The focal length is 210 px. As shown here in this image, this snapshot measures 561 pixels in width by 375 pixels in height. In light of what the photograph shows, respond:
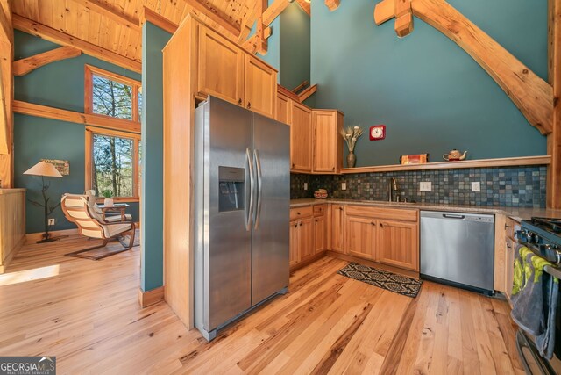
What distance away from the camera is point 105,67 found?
495 cm

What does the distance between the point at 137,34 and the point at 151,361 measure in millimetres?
5835

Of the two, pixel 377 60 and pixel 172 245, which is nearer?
pixel 172 245

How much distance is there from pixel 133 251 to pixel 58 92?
150 inches

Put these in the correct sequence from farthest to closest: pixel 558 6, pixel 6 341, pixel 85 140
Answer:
pixel 85 140 > pixel 558 6 > pixel 6 341

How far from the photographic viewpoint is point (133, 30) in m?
4.28

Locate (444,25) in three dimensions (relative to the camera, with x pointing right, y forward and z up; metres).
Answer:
(2.01, 2.54, 1.97)

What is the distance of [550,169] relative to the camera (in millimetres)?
2113

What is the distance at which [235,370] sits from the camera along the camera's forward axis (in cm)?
127

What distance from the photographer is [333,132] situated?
3477 mm

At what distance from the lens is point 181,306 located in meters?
1.74

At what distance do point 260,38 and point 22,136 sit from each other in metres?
4.87

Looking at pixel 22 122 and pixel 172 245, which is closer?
pixel 172 245

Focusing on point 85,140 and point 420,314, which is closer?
point 420,314

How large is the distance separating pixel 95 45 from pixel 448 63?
21.4 ft

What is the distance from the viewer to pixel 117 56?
4.72 meters

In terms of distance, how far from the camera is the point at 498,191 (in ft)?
7.95

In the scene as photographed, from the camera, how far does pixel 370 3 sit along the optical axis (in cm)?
352

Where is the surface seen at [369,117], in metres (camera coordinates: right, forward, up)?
(1.47, 3.45, 1.16)

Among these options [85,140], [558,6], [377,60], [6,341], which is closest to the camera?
[6,341]

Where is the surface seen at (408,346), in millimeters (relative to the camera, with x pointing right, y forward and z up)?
(903, 1465, -1116)

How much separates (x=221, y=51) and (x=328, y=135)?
214 centimetres

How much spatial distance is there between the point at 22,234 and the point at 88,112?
2.69 metres
